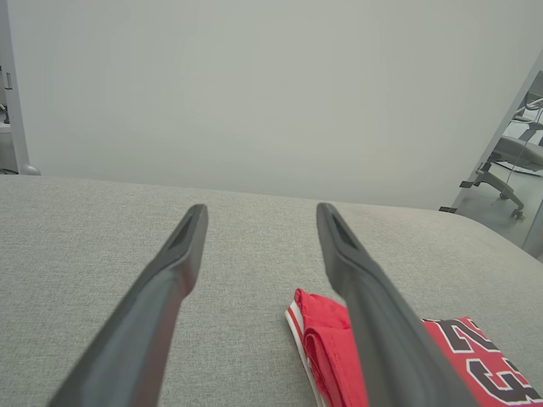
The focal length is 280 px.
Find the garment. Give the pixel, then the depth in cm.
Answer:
(327,345), 21.3 cm

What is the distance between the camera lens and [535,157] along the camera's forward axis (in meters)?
1.970

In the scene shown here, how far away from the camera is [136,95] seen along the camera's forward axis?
0.576m

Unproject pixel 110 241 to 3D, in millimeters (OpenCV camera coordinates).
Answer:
(-182, 43, 300)

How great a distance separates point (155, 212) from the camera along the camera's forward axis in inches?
14.53

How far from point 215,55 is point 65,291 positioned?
0.516m

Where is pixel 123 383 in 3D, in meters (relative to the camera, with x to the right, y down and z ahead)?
(-0.029, 0.035, 0.052)

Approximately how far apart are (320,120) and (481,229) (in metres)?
0.428

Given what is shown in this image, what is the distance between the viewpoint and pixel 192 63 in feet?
1.844

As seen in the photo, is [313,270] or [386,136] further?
[386,136]

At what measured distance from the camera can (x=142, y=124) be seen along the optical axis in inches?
24.04

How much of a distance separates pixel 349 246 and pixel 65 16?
68.5 cm

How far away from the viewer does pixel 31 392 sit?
0.169 metres

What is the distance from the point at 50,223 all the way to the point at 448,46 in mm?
834

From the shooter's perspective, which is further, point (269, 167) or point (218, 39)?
point (269, 167)

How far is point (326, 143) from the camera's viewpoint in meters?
0.710

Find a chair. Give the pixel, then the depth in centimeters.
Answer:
(517, 155), 200.4 centimeters

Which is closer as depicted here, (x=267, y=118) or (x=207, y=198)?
(x=207, y=198)

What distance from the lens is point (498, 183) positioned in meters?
2.363
